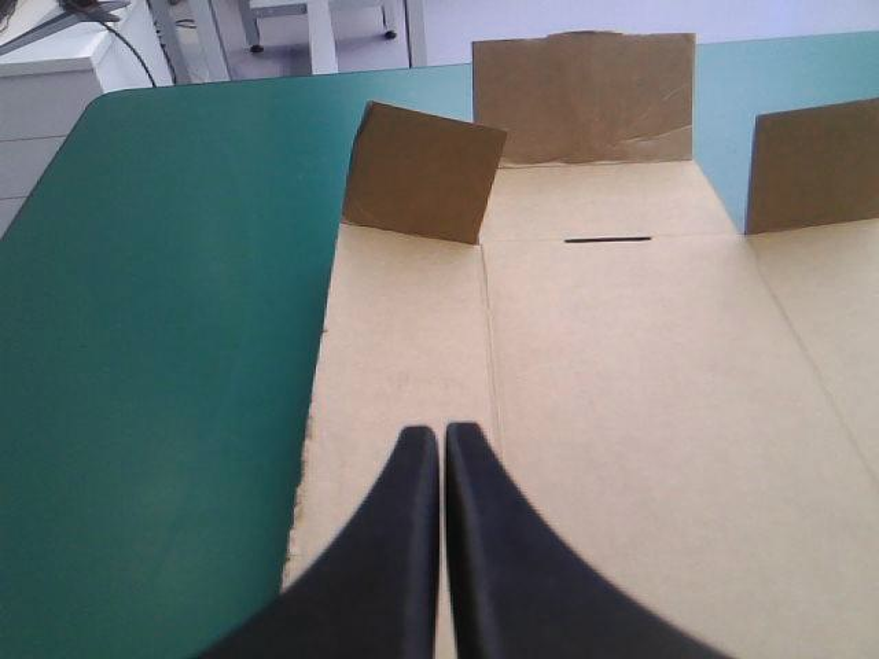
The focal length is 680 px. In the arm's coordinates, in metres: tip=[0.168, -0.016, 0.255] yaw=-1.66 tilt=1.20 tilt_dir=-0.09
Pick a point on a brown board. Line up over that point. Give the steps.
Brown board: pixel (816, 154)
Going straight down, the gripper lands: below the picture
Offset right in the picture ≈ 0.253 m
Offset up in the picture ≈ 0.325 m
Picture right, in the arm's axes = (cos(yaw), sin(yaw)) = (cos(-1.66), sin(-1.66)) = (-0.089, -0.996)
Picture up, in the arm's axes = (-sin(yaw), cos(yaw)) = (0.996, -0.089)
Move = offset right × picture right + offset up × picture up = 0.253 × (-0.089, -0.996) + 0.325 × (0.996, -0.089) = (0.301, -0.281) m
New position = tip + move = (0.168, -0.016) + (0.301, -0.281) = (0.469, -0.297) m
Distance to move = √(0.301² + (-0.281)²) = 0.412 m
Lined up before moving (within 0.02 m)? 0.412 ≥ 0.02, so no
